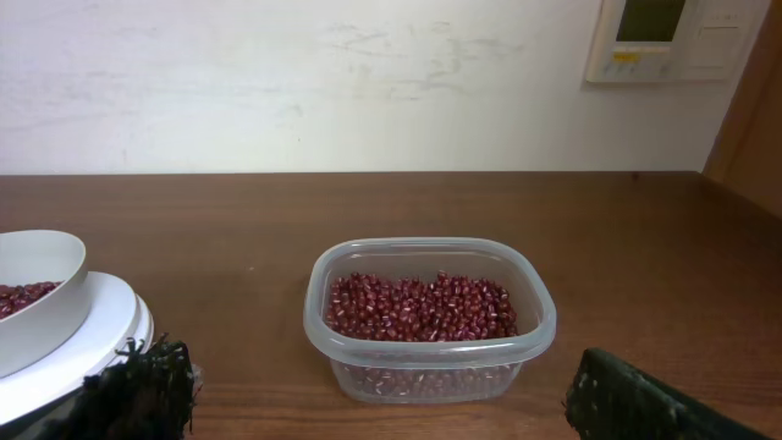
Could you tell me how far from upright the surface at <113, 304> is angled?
Approx. 80°

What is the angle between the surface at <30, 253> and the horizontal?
Approx. 75°

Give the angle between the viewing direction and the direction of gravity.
Approx. 60°

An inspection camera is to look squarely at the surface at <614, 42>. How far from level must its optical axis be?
Approx. 0°

